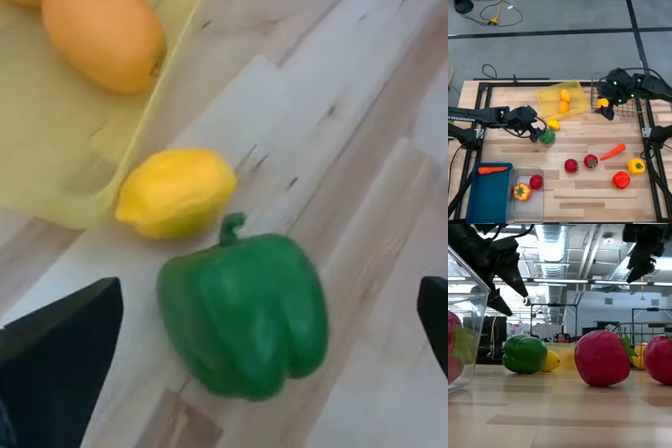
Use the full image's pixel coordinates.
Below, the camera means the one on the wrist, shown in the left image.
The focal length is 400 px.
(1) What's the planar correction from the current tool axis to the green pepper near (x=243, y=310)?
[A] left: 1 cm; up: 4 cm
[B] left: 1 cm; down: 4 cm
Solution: B
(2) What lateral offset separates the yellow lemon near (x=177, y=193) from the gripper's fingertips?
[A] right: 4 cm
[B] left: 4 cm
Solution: B
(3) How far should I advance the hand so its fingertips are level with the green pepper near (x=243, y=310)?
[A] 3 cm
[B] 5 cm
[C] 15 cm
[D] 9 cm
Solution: B
